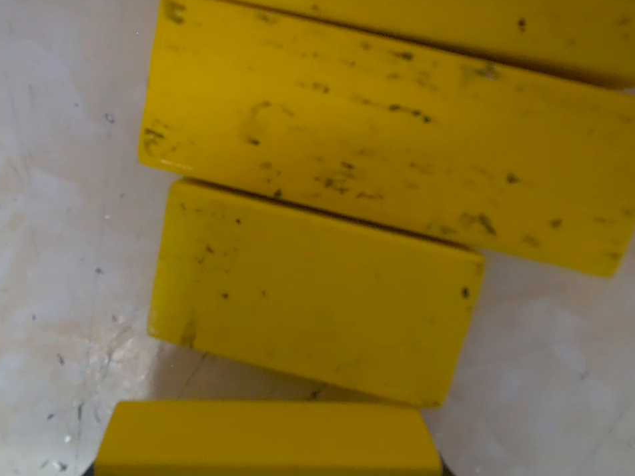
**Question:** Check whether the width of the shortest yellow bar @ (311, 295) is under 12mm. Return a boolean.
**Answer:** false

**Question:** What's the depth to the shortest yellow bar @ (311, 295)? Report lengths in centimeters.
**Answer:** 8.7cm

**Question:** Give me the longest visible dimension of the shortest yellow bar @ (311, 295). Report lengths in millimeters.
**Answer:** 60mm

